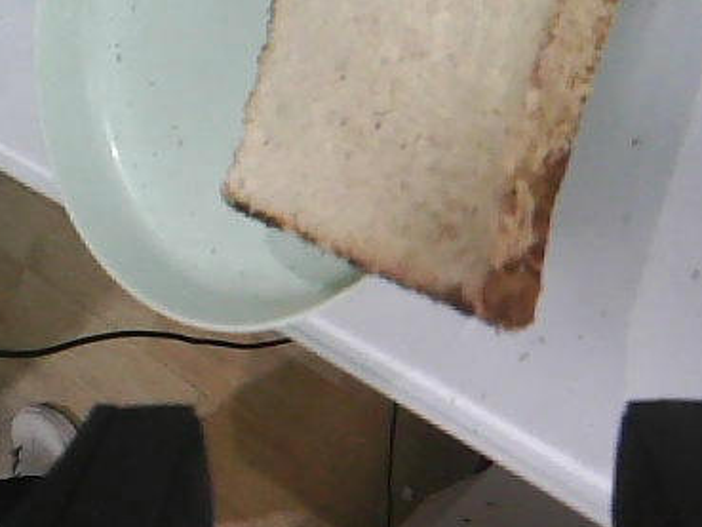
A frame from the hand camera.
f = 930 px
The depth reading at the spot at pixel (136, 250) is 296 mm.
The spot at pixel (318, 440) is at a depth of 1287 mm.
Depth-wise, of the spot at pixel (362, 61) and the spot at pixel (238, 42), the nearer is the spot at pixel (362, 61).
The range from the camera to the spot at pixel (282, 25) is 246 mm.
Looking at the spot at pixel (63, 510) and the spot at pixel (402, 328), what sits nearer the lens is the spot at pixel (63, 510).
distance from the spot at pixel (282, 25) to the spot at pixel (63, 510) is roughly 176 mm
